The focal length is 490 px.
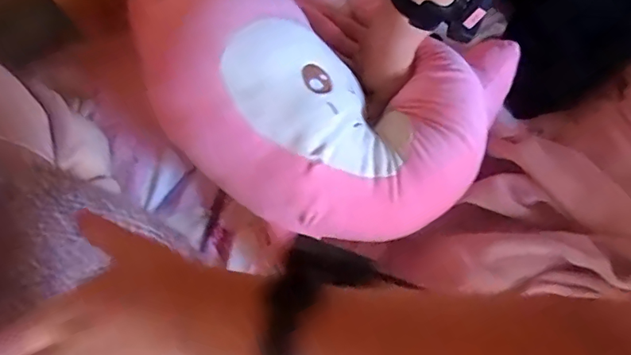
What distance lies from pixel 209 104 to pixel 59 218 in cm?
17.2

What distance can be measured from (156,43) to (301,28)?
157mm

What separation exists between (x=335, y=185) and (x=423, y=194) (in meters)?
0.101

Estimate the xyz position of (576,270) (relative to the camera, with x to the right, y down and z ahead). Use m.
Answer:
(0.275, 0.098, 0.519)

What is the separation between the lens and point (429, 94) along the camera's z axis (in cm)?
55.4

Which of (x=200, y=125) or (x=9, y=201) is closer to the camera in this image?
(x=9, y=201)

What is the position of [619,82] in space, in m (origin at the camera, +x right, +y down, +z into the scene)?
(0.381, -0.119, 0.610)

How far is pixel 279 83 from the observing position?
1.644 feet

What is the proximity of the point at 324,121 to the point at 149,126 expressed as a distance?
260 millimetres

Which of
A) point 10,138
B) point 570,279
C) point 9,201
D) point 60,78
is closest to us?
point 9,201

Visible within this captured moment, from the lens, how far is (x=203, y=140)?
1.602ft

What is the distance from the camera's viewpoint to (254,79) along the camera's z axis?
493mm

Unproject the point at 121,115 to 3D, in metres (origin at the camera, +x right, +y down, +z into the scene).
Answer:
(-0.250, -0.080, 0.633)

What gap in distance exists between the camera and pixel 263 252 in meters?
0.594

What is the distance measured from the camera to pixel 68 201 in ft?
1.512

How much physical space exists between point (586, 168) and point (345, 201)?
0.292 meters

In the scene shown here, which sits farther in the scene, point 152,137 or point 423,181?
point 152,137

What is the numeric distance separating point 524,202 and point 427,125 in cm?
15.9

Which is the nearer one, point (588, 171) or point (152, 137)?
point (588, 171)

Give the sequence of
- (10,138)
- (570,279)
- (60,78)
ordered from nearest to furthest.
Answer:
(10,138) < (570,279) < (60,78)

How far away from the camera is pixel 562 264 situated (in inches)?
20.71

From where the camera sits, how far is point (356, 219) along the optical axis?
50.8 centimetres

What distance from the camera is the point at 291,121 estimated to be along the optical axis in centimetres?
48.8
